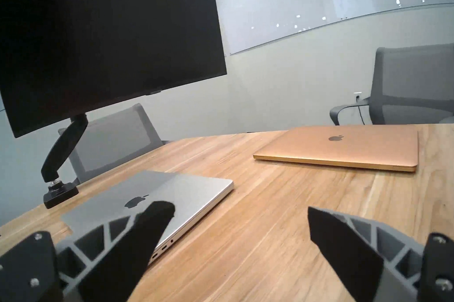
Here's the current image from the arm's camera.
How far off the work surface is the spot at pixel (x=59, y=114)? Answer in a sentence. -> Measured up from the work surface, the spot at pixel (x=59, y=114) is at 0.218 metres.
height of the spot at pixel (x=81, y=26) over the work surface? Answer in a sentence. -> Relative to the work surface, the height of the spot at pixel (x=81, y=26) is 0.420 metres.
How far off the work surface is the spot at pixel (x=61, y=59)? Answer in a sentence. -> The spot at pixel (x=61, y=59) is 0.344 metres above the work surface.
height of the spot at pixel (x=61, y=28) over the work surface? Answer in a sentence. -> Measured up from the work surface, the spot at pixel (x=61, y=28) is at 0.420 metres.
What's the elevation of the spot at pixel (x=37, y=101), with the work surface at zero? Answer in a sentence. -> Measured up from the work surface, the spot at pixel (x=37, y=101) is at 0.264 metres.
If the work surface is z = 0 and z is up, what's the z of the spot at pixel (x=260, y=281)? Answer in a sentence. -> Relative to the work surface, the height of the spot at pixel (x=260, y=281) is 0.000 metres.
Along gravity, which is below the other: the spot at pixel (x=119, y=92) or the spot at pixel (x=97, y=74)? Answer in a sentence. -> The one that's lower is the spot at pixel (x=119, y=92).
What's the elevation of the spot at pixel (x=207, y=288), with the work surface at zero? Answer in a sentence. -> Measured up from the work surface, the spot at pixel (x=207, y=288) is at 0.000 metres.
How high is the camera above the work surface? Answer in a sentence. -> The camera is 0.182 metres above the work surface.
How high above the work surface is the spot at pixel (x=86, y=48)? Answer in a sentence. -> Measured up from the work surface, the spot at pixel (x=86, y=48) is at 0.361 metres.
